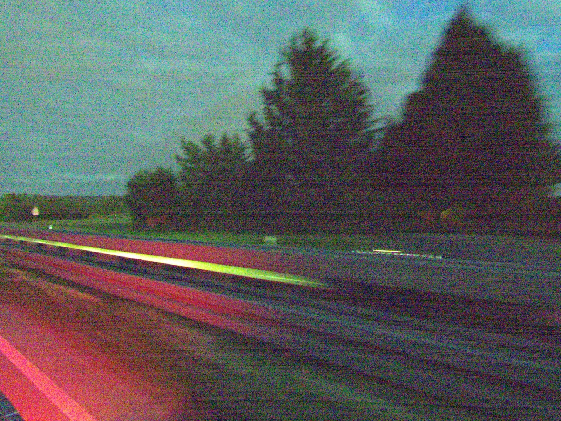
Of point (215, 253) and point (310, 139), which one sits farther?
point (310, 139)

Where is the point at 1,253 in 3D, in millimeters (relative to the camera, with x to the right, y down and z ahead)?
(-6903, 1021, 8262)

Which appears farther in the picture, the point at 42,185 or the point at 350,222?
the point at 42,185

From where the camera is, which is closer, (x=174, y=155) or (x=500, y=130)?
(x=500, y=130)

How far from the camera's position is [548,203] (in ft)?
56.4

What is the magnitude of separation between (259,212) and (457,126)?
14548 mm

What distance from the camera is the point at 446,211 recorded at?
19484mm

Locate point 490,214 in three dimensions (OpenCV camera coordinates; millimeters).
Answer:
(10619, 218, 18408)

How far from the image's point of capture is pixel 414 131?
19.1m

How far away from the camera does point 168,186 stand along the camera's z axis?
35.0m

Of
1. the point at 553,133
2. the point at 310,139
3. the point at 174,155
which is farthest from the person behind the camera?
the point at 174,155

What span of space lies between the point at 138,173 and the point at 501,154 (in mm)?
34327

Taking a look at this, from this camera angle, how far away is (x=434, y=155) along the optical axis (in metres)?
18.0

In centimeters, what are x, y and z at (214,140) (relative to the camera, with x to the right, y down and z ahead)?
(-661, -673, 3447)

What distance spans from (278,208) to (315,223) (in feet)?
10.5

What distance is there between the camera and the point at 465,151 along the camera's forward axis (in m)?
17.8

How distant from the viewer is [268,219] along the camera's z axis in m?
27.1

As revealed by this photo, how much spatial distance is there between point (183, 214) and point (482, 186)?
82.8ft

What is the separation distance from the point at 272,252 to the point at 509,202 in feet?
39.4

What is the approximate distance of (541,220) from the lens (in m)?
17.4

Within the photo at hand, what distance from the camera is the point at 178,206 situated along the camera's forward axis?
34265 millimetres

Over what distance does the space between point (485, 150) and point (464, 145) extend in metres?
0.89

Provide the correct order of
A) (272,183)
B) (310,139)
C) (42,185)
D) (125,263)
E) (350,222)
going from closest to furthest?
(125,263) → (350,222) → (310,139) → (272,183) → (42,185)
